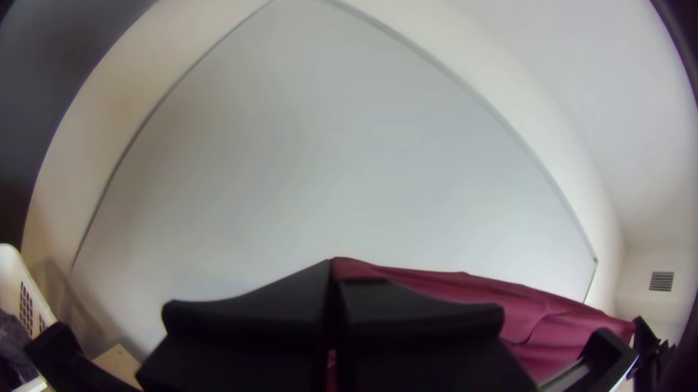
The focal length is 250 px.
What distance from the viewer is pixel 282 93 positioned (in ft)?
2.119

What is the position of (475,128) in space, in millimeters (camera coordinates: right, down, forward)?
(447, -227, 664)

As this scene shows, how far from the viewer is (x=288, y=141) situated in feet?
2.055

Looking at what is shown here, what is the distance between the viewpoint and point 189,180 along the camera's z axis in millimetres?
597

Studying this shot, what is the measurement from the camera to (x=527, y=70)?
62.7 cm

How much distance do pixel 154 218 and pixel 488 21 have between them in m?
1.268

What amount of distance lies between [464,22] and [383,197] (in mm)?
780

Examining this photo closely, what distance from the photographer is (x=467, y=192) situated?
2.081ft

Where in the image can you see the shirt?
(537, 312)

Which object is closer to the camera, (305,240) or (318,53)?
(305,240)

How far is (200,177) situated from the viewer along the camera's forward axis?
23.63 inches

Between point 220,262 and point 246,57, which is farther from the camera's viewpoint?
point 246,57

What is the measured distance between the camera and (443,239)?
612 millimetres

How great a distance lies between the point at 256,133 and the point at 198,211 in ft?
0.833

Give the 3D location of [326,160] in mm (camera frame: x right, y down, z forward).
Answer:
(-12, -103, 624)

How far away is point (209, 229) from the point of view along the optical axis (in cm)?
58.2

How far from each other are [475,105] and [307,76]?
1.758 ft
